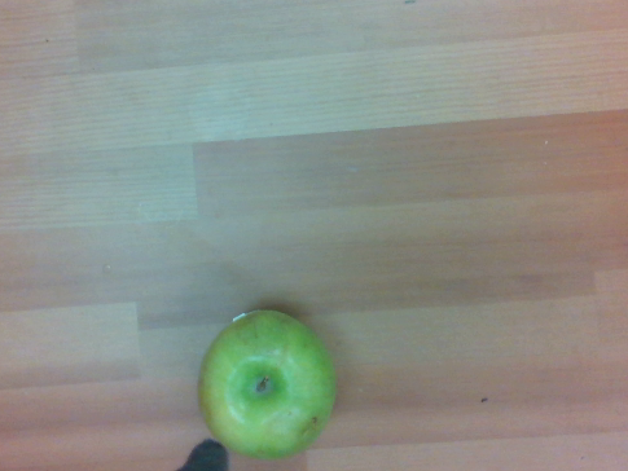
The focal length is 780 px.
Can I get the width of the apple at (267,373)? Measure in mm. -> approximately 67 millimetres
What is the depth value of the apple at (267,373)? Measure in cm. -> approximately 37.7 centimetres
